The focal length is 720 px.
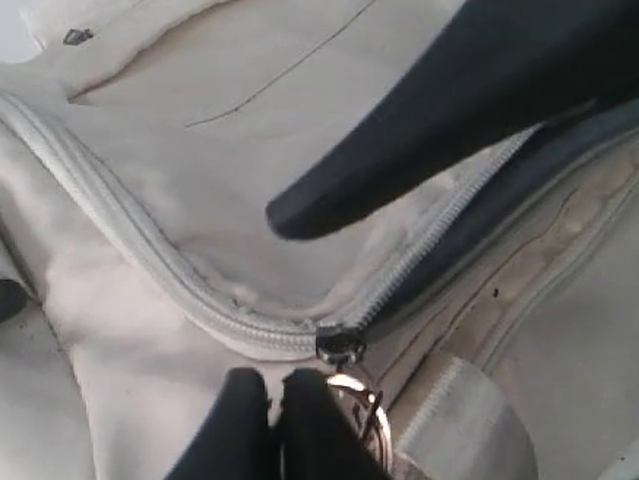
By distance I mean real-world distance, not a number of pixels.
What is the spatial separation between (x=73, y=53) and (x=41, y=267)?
254mm

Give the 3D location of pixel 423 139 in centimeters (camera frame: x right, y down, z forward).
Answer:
(1.5, -1.4, 10.4)

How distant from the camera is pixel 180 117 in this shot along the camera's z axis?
1.311 ft

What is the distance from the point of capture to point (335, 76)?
416 millimetres

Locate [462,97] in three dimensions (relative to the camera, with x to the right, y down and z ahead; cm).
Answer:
(2.0, -2.0, 10.1)

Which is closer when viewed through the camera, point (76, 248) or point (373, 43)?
point (76, 248)

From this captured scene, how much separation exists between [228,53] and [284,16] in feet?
0.148

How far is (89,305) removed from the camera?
0.215 m

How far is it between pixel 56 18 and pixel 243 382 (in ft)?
1.577

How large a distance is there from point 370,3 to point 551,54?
371 millimetres

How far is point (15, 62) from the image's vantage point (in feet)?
1.633

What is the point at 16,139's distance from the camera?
0.234 meters

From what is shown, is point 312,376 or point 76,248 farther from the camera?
point 76,248

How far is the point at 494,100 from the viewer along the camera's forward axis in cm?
10.0

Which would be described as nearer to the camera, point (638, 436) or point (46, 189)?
point (46, 189)

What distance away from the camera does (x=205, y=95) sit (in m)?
0.410

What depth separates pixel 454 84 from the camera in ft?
0.334
